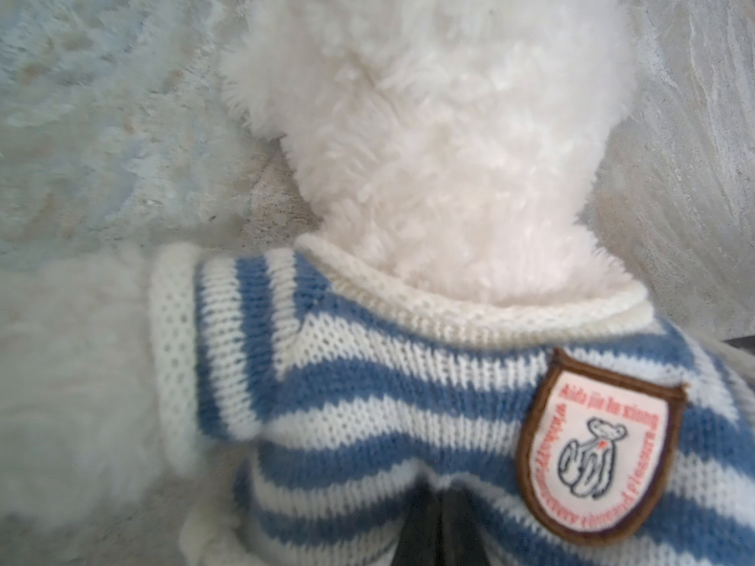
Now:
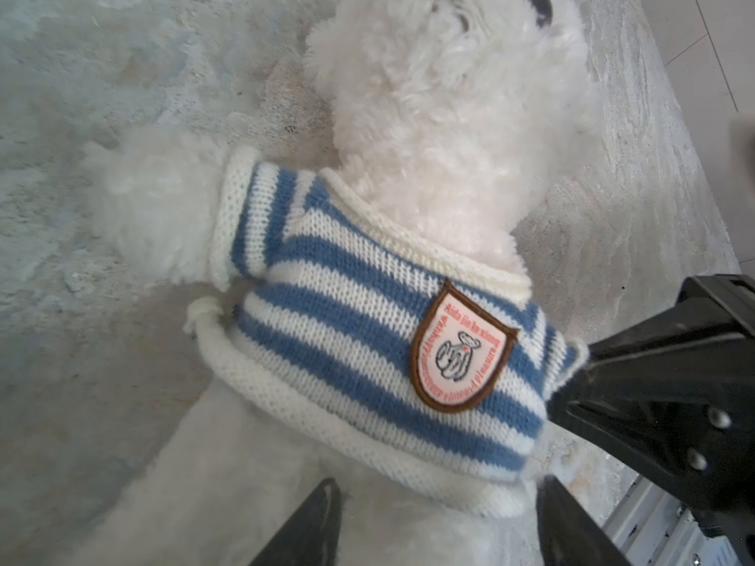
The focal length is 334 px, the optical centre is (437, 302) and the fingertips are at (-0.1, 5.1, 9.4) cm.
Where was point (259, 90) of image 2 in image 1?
[242, 207]
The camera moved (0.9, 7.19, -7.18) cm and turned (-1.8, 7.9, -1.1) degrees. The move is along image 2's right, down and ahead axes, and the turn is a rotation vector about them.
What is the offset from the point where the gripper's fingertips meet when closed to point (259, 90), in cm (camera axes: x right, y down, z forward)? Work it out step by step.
Match in image 1: (242, 207)
Lens distortion: small, but non-square pixels can throw off triangulation
Estimated depth ≈ 18.7 cm
Right of the camera ≈ -9.9 cm
Down from the camera ≈ -11.2 cm
Offset = (right, down, depth) - fingertips = (-9.9, -11.2, 18.7) - (-0.1, 5.1, 9.4) = (-9.8, -16.3, 9.3) cm
If I closed now, would that point be between the fingertips? no
